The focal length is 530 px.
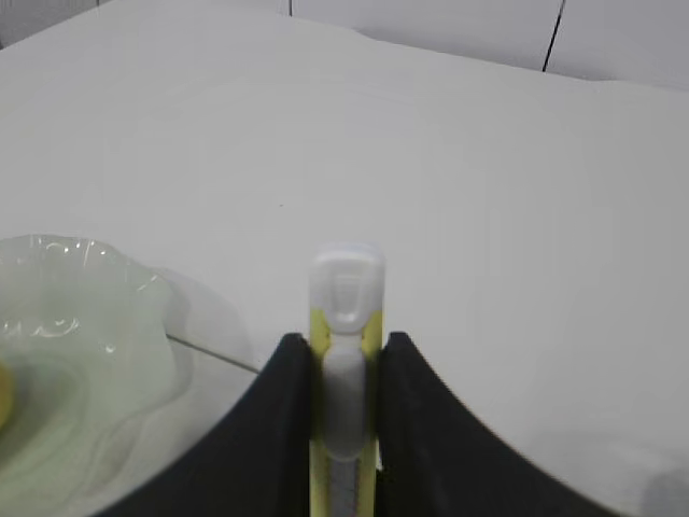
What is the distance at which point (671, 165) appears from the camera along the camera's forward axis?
55.5 cm

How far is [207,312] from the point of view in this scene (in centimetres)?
40.0

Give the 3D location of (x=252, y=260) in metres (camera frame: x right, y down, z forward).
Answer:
(-0.079, 0.018, 0.443)

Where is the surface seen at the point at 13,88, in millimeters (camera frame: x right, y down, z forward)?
(-411, -185, 658)

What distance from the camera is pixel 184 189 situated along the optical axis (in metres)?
0.515

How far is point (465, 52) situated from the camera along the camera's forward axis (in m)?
0.773

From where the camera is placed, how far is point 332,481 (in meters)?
0.117

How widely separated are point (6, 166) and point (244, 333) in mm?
339

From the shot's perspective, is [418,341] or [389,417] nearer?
[389,417]

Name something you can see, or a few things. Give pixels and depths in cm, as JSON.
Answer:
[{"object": "yellow knife", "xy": [345, 377], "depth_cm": 10.8}]

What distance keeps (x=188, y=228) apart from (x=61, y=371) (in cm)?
15.8

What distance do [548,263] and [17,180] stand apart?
1.645 feet

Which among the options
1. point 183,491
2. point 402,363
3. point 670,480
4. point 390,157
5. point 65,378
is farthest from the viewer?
point 390,157

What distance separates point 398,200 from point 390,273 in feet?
0.319

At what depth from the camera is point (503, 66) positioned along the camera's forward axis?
730 millimetres

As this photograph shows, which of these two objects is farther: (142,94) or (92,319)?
(142,94)

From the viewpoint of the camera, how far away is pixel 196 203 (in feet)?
1.634

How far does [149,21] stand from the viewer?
830 millimetres
